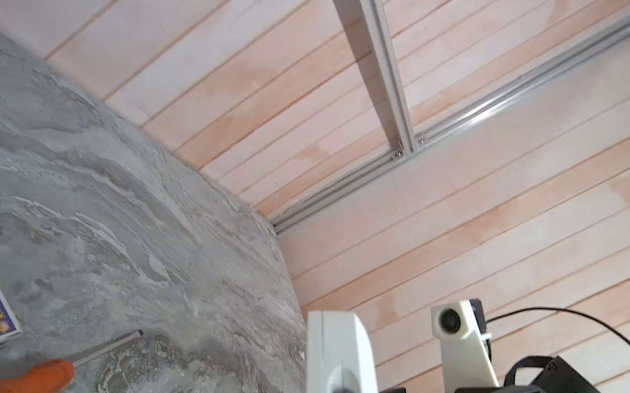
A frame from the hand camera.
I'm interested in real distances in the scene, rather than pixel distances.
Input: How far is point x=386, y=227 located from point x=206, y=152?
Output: 42.4 cm
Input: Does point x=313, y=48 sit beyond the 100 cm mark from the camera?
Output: Nope
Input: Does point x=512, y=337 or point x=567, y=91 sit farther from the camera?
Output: Point x=567, y=91
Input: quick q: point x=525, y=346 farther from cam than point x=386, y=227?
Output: Nope
